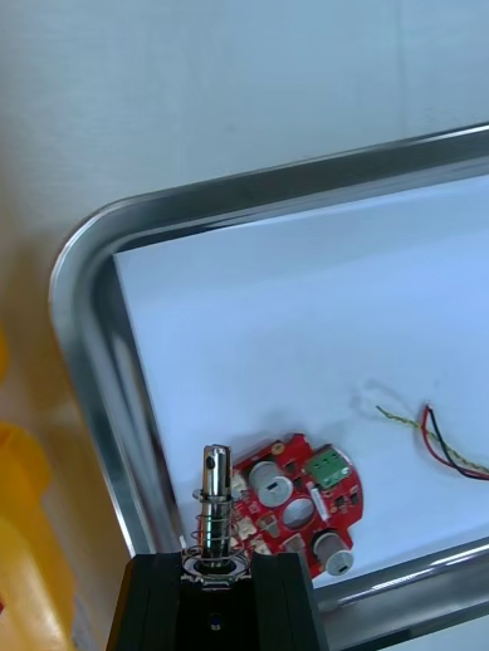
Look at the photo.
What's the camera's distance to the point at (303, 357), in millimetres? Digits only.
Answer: 233
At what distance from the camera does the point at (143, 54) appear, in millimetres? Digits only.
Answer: 182
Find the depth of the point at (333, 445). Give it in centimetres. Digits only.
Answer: 25.2
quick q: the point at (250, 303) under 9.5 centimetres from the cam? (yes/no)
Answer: no
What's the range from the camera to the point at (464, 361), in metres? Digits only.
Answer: 0.253
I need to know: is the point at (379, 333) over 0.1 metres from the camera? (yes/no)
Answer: yes
